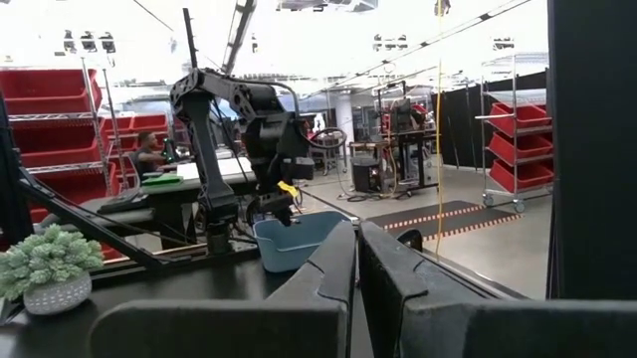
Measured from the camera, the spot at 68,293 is 569 mm away.
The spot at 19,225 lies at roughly 602 mm from the camera.
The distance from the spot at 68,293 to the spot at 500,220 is 4018 mm.
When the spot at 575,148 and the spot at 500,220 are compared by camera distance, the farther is the spot at 500,220.
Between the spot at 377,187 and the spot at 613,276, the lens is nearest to the spot at 613,276.
